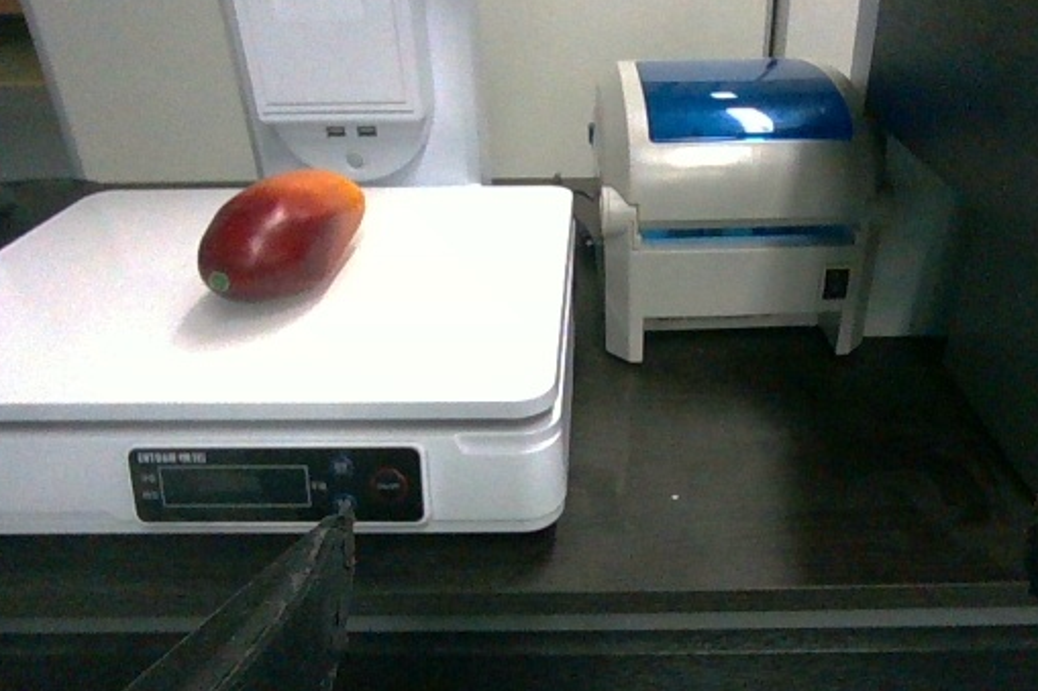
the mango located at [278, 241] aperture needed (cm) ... 8
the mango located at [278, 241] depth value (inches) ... 16
